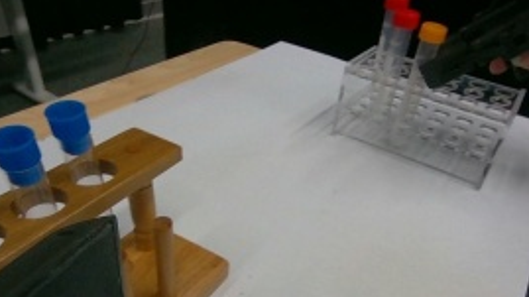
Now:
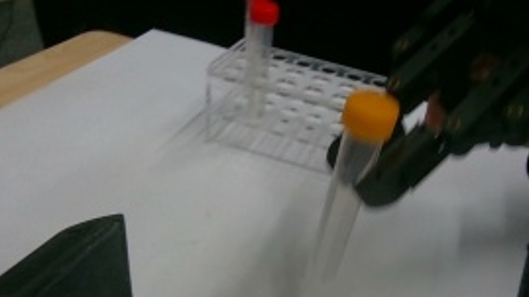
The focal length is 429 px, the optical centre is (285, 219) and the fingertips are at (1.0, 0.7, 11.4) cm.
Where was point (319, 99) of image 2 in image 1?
[445, 100]
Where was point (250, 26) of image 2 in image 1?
[387, 32]
